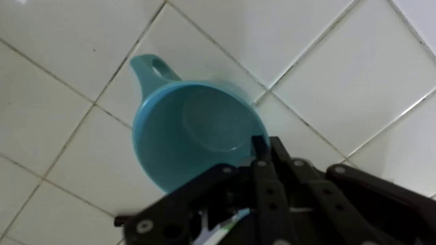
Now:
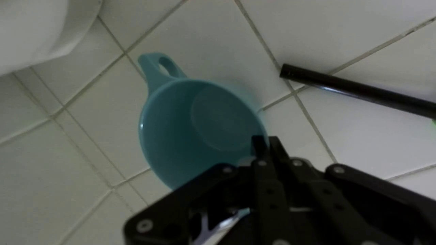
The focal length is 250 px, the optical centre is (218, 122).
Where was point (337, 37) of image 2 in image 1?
[135, 195]
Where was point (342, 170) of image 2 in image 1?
on the gripper
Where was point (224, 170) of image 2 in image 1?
on the gripper
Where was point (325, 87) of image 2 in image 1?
hidden
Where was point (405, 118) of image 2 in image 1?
hidden
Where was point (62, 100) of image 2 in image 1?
out of view
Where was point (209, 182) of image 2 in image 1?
on the gripper
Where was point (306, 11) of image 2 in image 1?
[108, 186]
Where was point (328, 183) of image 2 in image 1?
on the gripper
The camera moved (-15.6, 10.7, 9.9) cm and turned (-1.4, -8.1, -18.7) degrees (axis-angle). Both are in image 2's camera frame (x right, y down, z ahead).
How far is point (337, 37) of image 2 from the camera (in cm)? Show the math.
In image 1: (135, 195)
Lens distortion: small
Without the rotation = (135, 195) rotated by (1.4, 8.1, 18.7) degrees = (156, 162)
Shift in x = 156 - 337 = -181 px
Pixels from centre = 156 - 218 = -62 px
Depth = (focal length * move right - pixels from centre * move ahead) / shift = (250 * (-15.6) - (-62) * 9.9) / (-181) = (-3900 - (-613.8)) / (-181) = -3286.2 / (-181) = 18.2 cm
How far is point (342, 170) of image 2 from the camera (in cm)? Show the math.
In image 1: it moves with the camera, so can't triangulate
Estimated depth: about 11.7 cm
